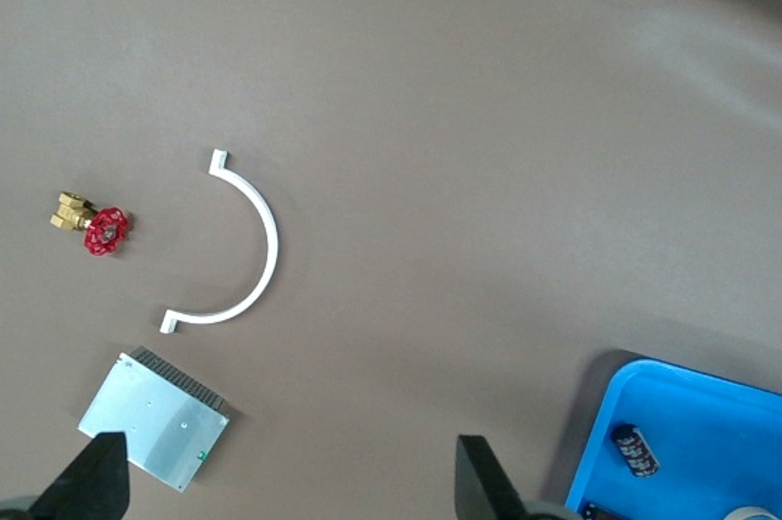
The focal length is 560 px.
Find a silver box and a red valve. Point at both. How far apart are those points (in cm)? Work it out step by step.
Silver box: at (170, 417), depth: about 57.3 cm
Red valve: at (107, 233), depth: about 55.9 cm
Difference across the image: about 19.8 cm
Depth difference = 57.3 - 55.9 = 1.4 cm
Distance = sqrt(difference across the image^2 + depth difference^2) = sqrt(19.8^2 + 1.4^2) = 19.8 cm
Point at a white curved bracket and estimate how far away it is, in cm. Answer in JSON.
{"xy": [217, 165], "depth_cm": 55.9}
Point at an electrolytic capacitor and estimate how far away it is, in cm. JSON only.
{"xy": [627, 435], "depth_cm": 56.8}
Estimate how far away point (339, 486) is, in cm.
61.2
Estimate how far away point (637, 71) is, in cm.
55.7
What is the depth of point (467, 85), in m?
0.56
